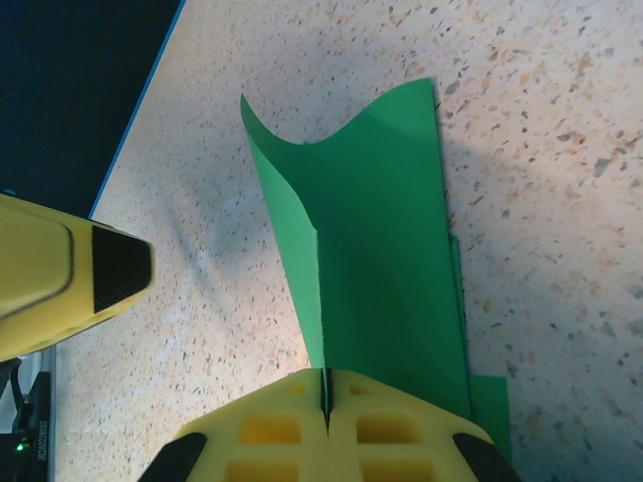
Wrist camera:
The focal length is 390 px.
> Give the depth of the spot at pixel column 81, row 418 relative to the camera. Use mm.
Around 306 millimeters
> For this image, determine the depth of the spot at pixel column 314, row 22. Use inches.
Around 8.2 inches
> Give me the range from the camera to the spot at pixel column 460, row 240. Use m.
Around 0.108 meters
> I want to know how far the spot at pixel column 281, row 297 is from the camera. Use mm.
Around 160 millimeters
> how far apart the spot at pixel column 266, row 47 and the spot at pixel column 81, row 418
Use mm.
Around 308 millimeters
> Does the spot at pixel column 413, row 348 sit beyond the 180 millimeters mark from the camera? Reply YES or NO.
NO
